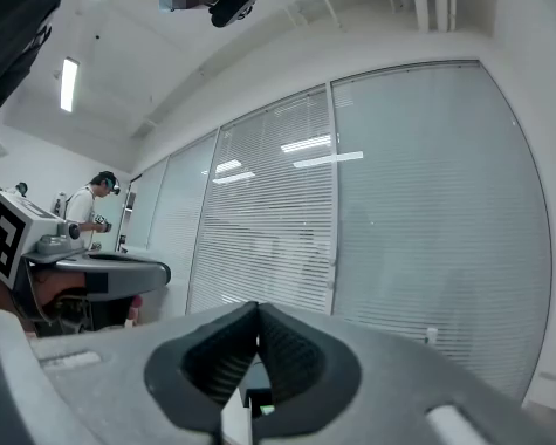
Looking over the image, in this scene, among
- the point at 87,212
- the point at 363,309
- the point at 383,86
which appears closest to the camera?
the point at 363,309

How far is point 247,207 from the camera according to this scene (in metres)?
1.206

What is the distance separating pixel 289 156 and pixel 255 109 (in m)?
0.655

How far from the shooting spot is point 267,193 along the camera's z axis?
3.779ft

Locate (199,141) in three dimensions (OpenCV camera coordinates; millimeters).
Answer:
(-881, -940, 1772)

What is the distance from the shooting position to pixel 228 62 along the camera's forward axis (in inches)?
69.19

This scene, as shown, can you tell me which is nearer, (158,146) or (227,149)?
(227,149)

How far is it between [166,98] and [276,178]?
8.904 feet

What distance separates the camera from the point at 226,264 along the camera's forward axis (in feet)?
3.907

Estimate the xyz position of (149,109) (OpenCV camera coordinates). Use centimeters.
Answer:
(-225.6, -205.0, 229.9)

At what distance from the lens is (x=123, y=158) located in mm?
2898

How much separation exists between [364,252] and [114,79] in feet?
12.539

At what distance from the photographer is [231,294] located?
3.665 ft

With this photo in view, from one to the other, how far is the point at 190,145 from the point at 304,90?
57.69 inches

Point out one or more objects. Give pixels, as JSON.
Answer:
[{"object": "green package", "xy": [268, 410]}]

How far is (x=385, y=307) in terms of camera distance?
69.9cm

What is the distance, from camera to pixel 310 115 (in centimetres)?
111.4

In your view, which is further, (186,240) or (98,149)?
(98,149)
